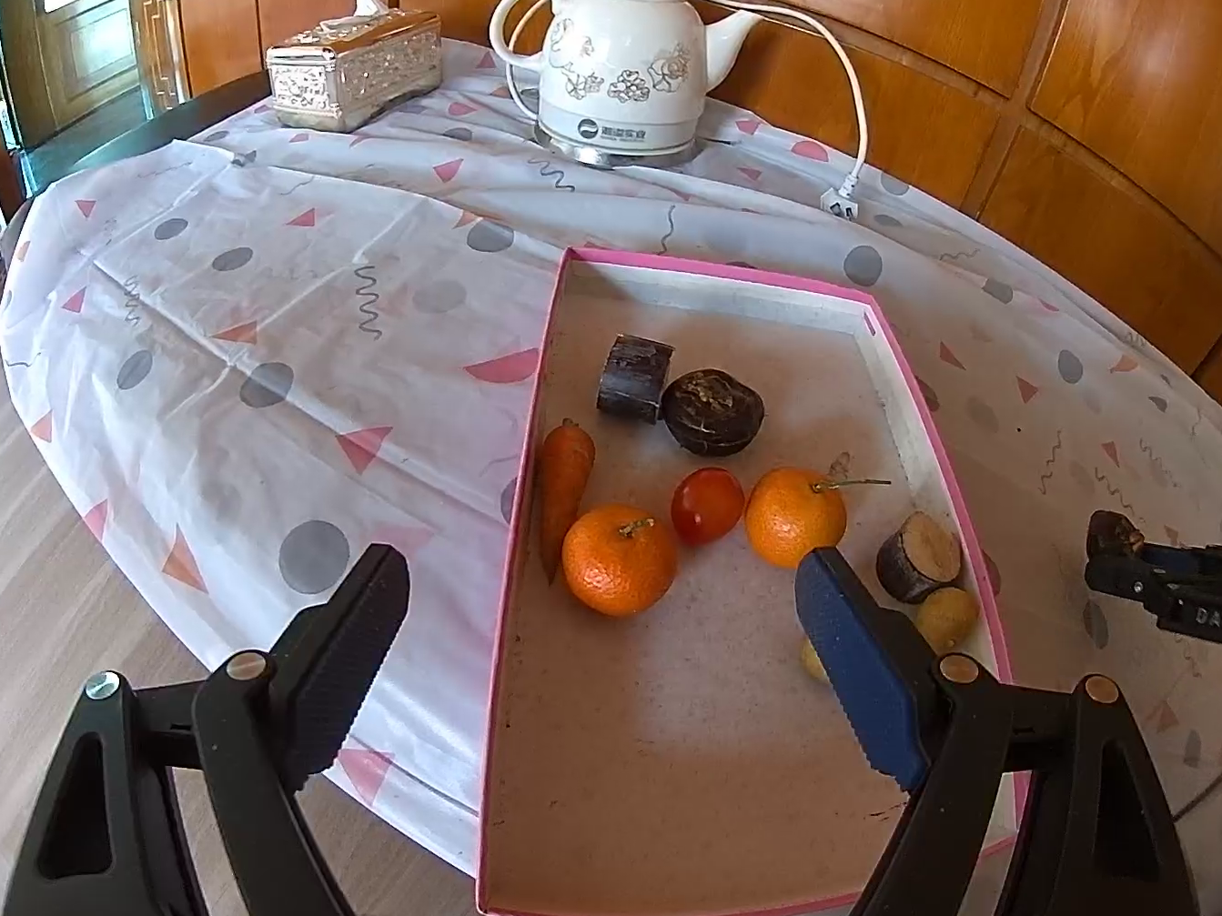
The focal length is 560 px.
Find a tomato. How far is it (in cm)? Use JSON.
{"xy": [708, 504], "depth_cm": 20.4}
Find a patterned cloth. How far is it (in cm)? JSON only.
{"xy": [287, 307], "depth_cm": 29.0}
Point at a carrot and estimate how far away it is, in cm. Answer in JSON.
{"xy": [560, 479], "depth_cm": 21.2}
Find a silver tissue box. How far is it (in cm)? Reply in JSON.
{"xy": [351, 65], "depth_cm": 43.6}
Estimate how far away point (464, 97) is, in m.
0.536
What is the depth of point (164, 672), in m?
0.174
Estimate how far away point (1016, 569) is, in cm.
22.5
